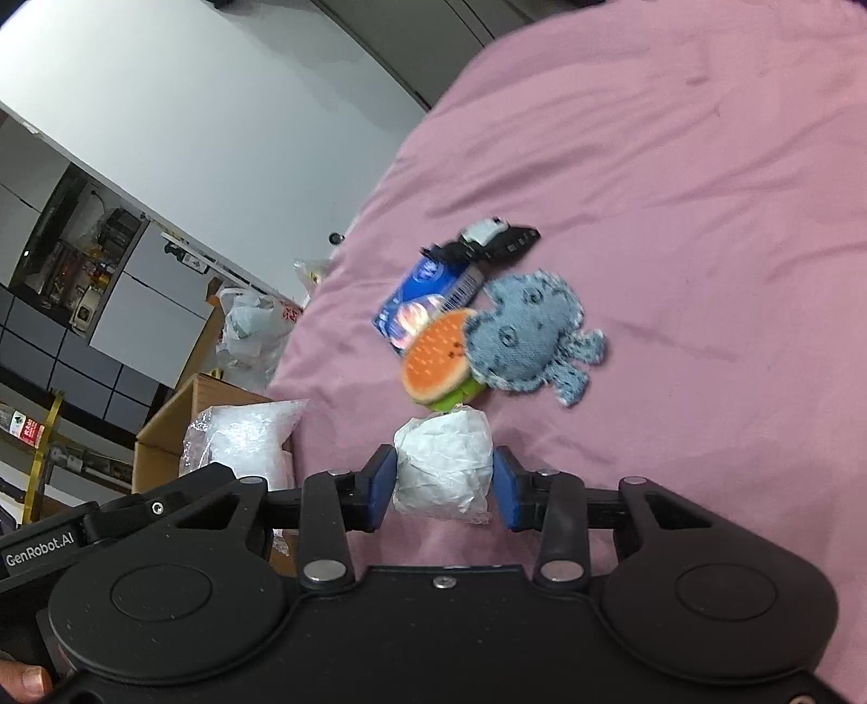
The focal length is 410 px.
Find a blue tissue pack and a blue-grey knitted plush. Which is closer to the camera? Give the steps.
Blue tissue pack: pixel (432, 289), depth ≈ 24.8 cm
Blue-grey knitted plush: pixel (522, 345), depth ≈ 18.8 cm
Compare the depths: 18.8 < 24.8
Closer to the camera: blue-grey knitted plush
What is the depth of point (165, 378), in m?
2.069
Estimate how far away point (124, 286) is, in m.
1.755
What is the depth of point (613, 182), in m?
0.215
